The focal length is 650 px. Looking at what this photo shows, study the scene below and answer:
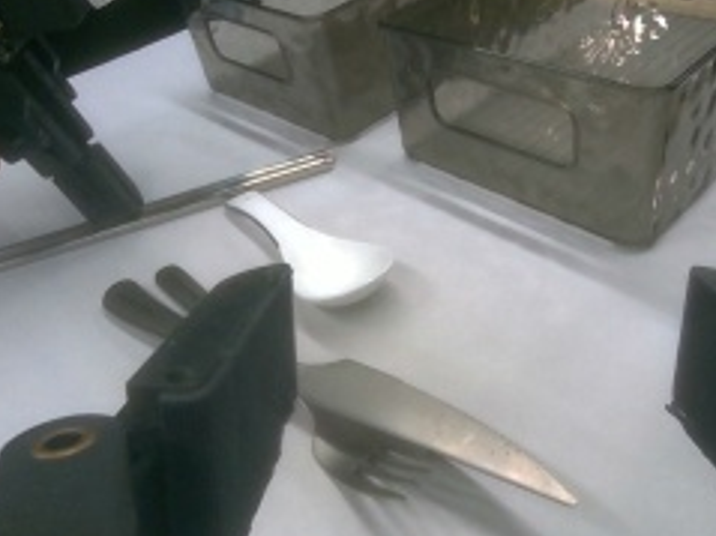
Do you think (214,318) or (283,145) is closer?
(214,318)

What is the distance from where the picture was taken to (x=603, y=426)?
0.21 metres

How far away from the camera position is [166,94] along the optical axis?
1.592 ft

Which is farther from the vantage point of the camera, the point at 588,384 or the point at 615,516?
the point at 588,384

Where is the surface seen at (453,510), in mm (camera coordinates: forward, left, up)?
(202, -30, -76)

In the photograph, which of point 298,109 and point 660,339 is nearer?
point 660,339

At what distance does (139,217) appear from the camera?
36.2cm

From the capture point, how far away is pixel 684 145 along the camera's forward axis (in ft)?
0.82

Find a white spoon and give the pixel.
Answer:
(322, 265)

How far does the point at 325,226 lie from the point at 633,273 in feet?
0.49

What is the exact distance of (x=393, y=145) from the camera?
374mm

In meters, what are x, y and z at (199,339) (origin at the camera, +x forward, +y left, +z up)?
(0.078, 0.018, -0.008)

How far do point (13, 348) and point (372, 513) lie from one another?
0.19 meters

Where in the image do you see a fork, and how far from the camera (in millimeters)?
[372, 471], 219 millimeters

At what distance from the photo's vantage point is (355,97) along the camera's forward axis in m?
0.37

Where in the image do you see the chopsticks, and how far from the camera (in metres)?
(199, 202), 0.366 metres

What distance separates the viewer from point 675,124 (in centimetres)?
23.7

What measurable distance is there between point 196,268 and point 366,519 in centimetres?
16.2

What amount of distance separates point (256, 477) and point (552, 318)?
0.19 m

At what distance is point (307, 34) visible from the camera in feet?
1.13

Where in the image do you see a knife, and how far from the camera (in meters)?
(429, 426), 0.223 meters
